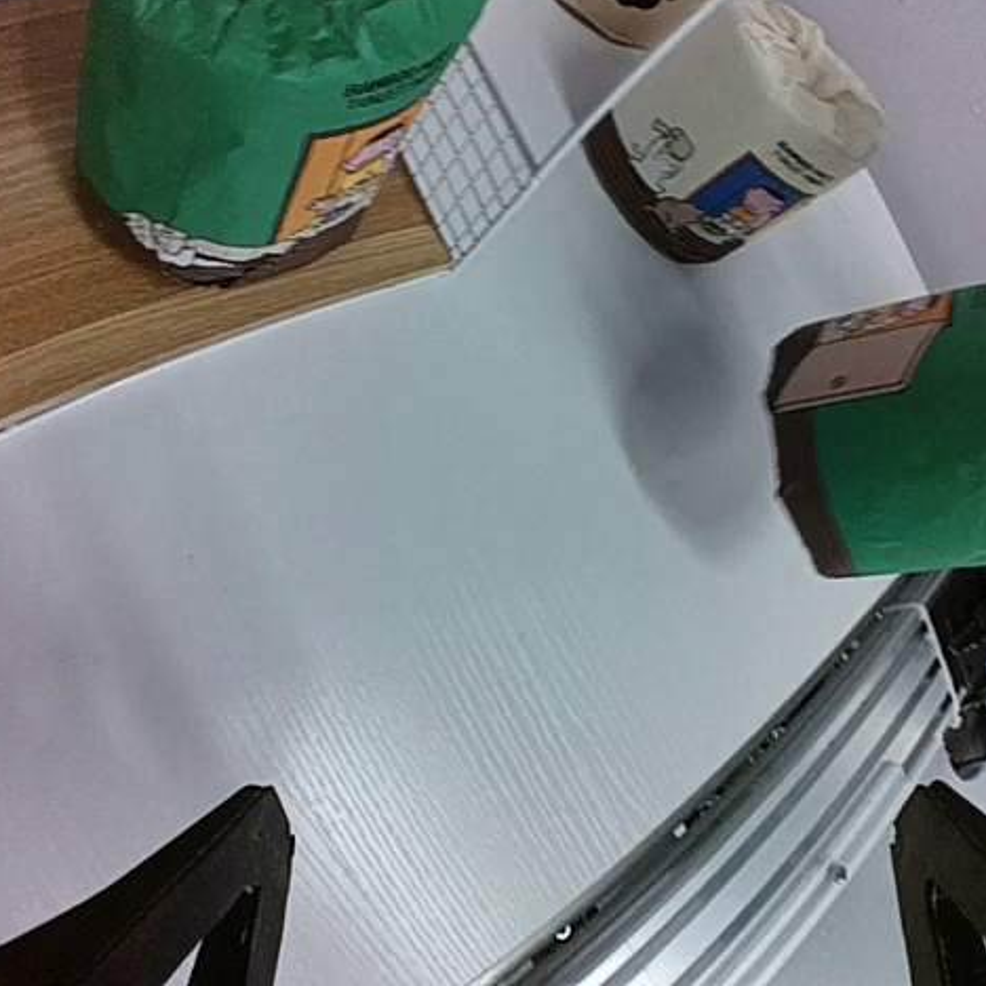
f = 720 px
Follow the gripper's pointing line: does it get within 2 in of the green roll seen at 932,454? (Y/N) N
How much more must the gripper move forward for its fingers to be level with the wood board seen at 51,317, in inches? 5.2 in
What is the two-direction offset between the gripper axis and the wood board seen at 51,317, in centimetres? Left 18.4 cm / up 5.3 cm
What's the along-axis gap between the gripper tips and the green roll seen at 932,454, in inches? 6.2 in
